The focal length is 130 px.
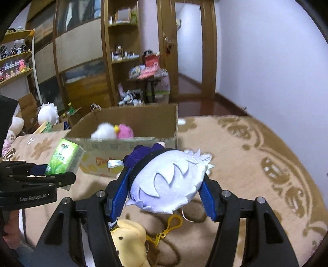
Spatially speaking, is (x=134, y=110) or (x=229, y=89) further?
(x=229, y=89)

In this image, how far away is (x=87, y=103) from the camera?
4.313 ft

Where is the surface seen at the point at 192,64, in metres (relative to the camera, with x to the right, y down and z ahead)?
(0.450, -1.115, 1.714)

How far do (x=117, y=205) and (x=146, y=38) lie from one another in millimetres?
1947

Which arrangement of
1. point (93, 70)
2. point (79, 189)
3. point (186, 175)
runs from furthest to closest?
point (93, 70), point (79, 189), point (186, 175)

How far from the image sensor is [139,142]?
0.190 m

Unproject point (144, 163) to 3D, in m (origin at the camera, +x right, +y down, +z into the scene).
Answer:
(-0.016, 0.023, 0.102)

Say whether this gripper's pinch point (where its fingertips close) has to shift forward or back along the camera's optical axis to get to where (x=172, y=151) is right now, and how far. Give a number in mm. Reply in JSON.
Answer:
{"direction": "back", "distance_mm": 21}

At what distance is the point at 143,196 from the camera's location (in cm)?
8.4

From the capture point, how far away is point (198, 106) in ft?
5.729

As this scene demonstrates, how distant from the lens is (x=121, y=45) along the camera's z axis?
3.752 ft

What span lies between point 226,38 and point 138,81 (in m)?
1.451

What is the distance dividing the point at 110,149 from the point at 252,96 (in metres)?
1.537

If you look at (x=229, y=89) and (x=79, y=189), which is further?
(x=229, y=89)

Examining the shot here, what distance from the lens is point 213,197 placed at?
0.070 m

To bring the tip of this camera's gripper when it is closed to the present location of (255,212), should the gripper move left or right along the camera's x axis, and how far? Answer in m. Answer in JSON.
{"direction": "right", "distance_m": 0.054}

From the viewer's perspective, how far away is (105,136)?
0.781 feet

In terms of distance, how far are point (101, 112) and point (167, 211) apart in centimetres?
32.6

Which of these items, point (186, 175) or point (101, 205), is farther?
point (186, 175)

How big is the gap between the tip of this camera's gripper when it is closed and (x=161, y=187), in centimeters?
4.6

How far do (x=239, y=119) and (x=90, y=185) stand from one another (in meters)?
0.539

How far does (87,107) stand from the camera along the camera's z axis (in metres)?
1.339

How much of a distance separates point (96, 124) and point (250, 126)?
533 mm

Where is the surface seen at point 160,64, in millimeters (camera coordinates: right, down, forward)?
(-47, -1049, 1624)

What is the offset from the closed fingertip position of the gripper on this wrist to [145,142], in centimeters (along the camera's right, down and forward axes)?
(-2.8, -2.8, 6.0)

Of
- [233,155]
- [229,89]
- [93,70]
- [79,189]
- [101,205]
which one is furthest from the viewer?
[229,89]

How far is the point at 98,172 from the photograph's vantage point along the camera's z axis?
259 mm
